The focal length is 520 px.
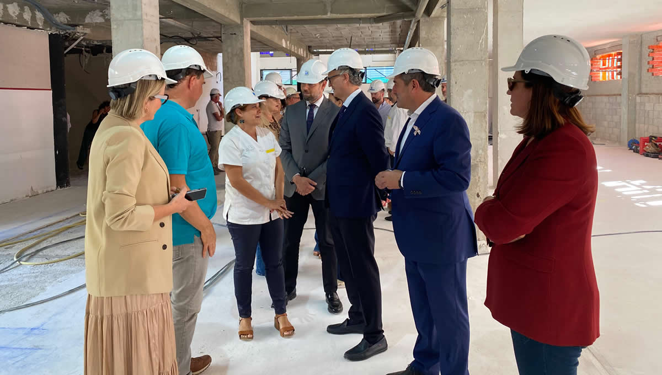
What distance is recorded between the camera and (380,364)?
3320 millimetres

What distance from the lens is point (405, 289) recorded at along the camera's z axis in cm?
473

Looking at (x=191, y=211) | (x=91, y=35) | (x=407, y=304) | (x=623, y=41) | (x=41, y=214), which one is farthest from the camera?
(x=623, y=41)

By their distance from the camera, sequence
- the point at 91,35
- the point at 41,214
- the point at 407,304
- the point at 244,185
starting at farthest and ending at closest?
1. the point at 91,35
2. the point at 41,214
3. the point at 407,304
4. the point at 244,185

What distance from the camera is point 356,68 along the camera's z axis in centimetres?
352

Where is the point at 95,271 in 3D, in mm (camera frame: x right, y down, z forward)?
(-969, 344, 2145)

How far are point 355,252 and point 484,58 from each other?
3564 millimetres

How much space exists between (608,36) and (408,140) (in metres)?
18.6

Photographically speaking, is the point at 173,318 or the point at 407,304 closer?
the point at 173,318

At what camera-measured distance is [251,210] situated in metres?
3.60

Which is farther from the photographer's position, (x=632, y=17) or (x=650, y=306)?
(x=632, y=17)

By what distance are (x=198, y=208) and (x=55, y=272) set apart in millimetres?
3462

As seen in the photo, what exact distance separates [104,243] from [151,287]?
10.5 inches

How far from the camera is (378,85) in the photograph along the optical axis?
8.50 metres

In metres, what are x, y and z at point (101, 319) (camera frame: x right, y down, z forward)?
(-0.95, 0.55, 2.17)

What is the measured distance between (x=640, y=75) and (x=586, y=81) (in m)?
18.7

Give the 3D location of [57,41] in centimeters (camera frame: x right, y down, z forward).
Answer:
(-566, -302, 1078)

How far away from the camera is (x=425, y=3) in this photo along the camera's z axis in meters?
9.88

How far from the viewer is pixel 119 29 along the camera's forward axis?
5.69 meters

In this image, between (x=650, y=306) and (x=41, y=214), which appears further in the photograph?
(x=41, y=214)

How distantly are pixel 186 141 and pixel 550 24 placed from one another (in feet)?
48.4

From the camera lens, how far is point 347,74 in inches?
137

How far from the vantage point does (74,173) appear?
13469 millimetres
